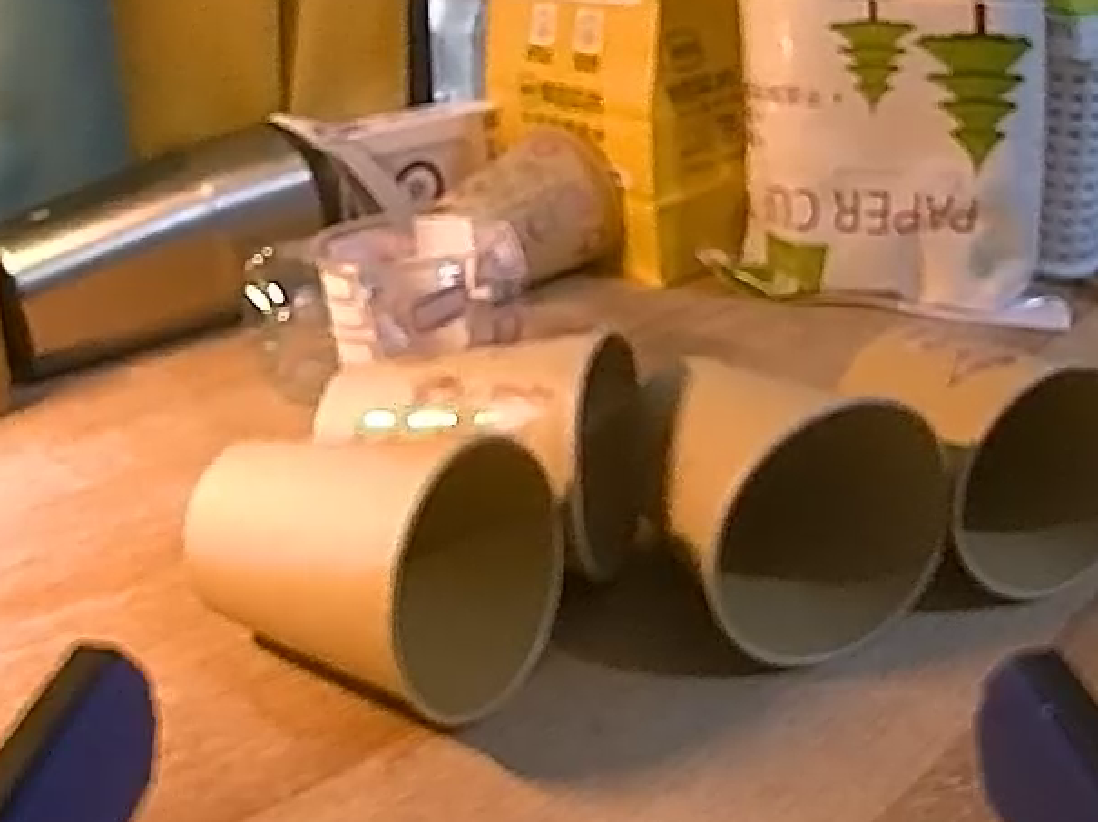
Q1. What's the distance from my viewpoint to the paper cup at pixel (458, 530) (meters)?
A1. 0.30 m

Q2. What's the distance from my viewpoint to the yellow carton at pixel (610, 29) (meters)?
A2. 0.51 m

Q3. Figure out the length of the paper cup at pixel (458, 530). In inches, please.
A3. 4 in

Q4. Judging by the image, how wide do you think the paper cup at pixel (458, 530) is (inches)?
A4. 2 in

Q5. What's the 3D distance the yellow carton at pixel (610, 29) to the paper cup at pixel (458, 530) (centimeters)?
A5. 31 cm

